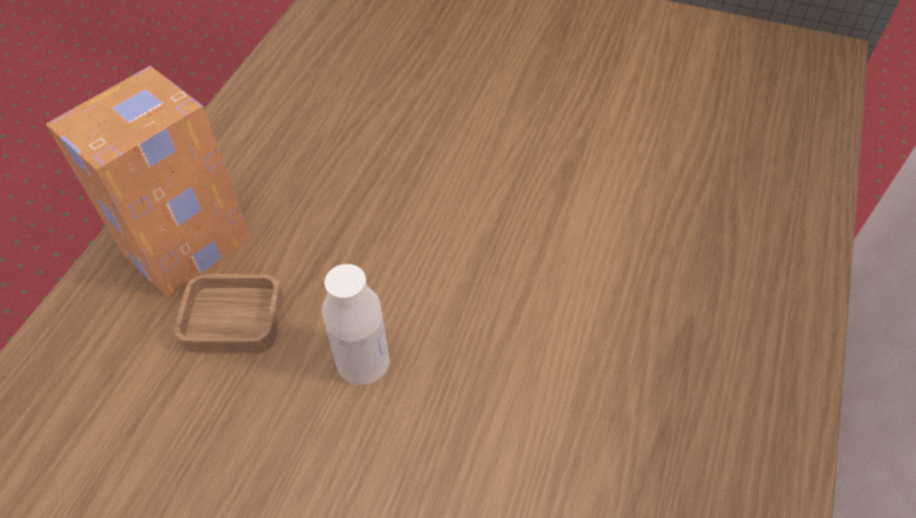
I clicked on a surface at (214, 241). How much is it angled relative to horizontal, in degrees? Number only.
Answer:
90
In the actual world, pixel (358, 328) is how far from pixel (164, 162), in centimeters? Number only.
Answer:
21
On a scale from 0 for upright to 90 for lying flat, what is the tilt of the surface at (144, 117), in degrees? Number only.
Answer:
90
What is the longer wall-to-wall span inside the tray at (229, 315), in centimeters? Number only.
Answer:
7
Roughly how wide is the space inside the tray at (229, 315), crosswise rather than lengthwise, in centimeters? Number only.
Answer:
6
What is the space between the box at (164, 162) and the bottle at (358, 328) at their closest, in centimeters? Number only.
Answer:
16
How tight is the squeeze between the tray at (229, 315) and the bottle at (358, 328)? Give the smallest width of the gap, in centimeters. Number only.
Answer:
6
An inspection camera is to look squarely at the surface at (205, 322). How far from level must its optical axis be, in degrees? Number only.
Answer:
90
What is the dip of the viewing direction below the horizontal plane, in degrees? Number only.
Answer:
53
